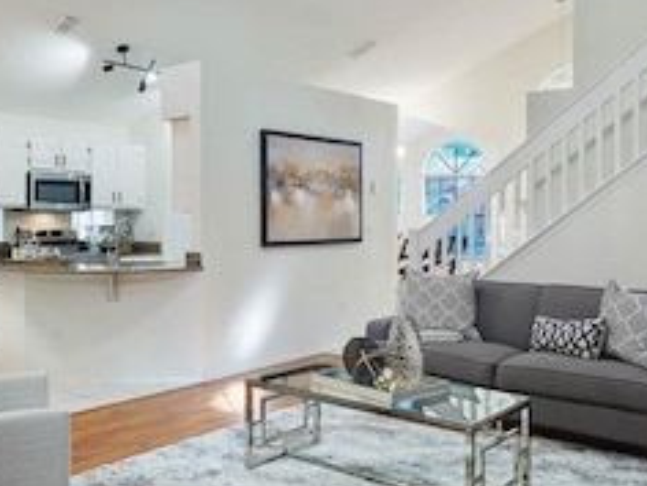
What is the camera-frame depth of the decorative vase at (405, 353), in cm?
357.0
